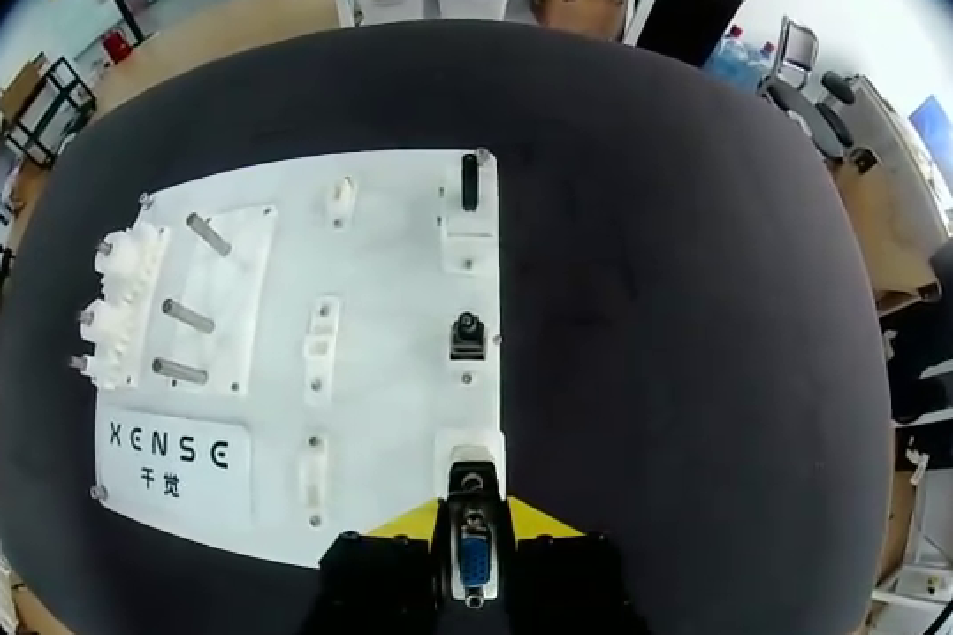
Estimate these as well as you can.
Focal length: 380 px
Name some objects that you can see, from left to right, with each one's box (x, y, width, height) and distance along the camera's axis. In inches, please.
- white assembly board: [81, 150, 423, 416]; 7.0 in
- metal peg: [152, 357, 57, 29]; 5.5 in
- metal peg: [161, 299, 55, 35]; 5.2 in
- metal peg: [186, 212, 46, 44]; 5.8 in
- black connector: [449, 311, 37, 50]; 6.7 in
- black connector: [461, 154, 18, 58]; 6.0 in

